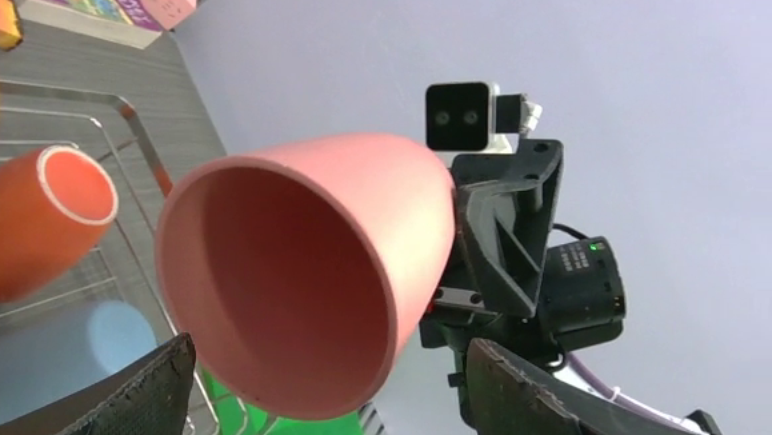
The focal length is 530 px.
If a vertical line swept across the image from left to right, which would it hit last: the smooth pink cup at pixel (302, 252) or the mug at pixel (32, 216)?
A: the smooth pink cup
B: the mug
Answer: A
In standard image pixel coordinates, would the check x(the smooth pink cup at pixel (302, 252)) > x(the mug) pass?
A: yes
B: no
Answer: A
If the arm drove the camera straight at either of the smooth pink cup at pixel (302, 252) or the mug at the same speed, which would leave less time to stop before impact?
A: the mug
B: the smooth pink cup
Answer: B
Scanning the photo from top to bottom, do you reach the mug after the grey-blue cup at pixel (23, 370)?
A: yes
B: no
Answer: B
Is `depth(the smooth pink cup at pixel (302, 252)) - depth(the mug)` positive or negative?
A: positive
B: negative
Answer: B
Seen from the wrist camera, if the arm fetches the grey-blue cup at pixel (23, 370) and brings it back to the gripper's starting point, is the trip back a move to the left?
A: yes
B: no
Answer: B
